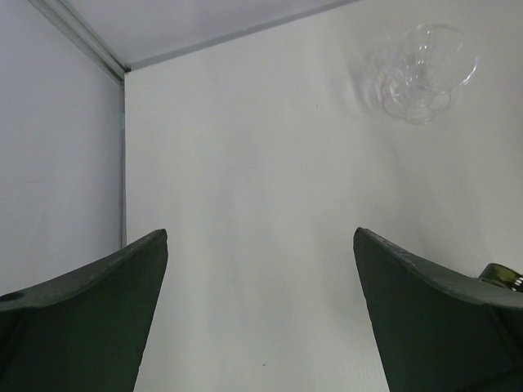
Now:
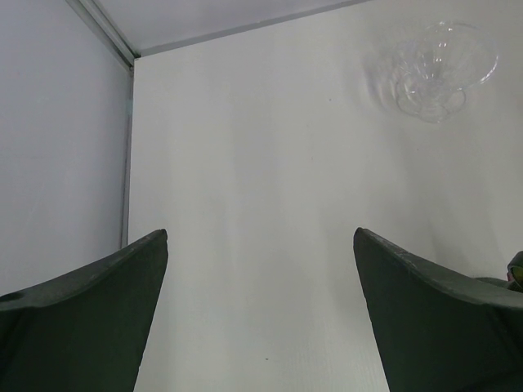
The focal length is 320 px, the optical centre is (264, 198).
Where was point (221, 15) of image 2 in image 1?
[207, 26]
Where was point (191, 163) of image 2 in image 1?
[184, 175]
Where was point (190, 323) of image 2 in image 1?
[190, 332]
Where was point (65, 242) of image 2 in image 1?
[65, 259]
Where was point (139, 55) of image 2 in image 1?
[129, 68]
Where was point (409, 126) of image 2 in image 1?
[396, 129]
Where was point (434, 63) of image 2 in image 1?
[416, 65]
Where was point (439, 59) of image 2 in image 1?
[421, 61]
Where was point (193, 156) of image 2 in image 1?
[185, 168]
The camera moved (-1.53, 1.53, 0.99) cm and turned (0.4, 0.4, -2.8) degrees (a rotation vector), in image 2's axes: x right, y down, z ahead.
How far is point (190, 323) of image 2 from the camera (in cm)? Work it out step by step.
Match in image 1: (190, 332)
Lens distortion: small
Corrected for the turn = (190, 332) rotated by (-0.4, -0.4, 2.8) degrees = (181, 331)
Disparity in x = 181 − 190 = -9 px, too small to triangulate
Depth ≈ 42.6 cm
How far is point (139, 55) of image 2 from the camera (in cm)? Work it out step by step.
Match in image 1: (129, 68)
Lens distortion: small
Corrected for the turn = (129, 68) rotated by (-0.4, -0.4, 2.8) degrees = (133, 64)
Disparity in y = 64 − 55 = 9 px, too small to triangulate
Depth ≈ 62.2 cm
